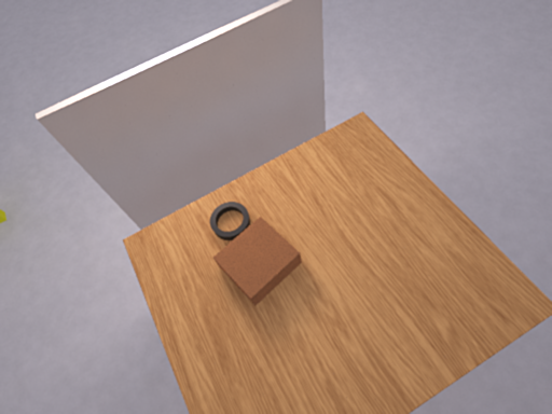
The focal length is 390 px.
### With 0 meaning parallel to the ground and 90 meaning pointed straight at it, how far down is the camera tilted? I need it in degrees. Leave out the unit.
59

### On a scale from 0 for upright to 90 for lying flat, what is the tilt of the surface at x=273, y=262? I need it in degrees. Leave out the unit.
90

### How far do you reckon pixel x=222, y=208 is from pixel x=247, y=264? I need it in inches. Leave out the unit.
8

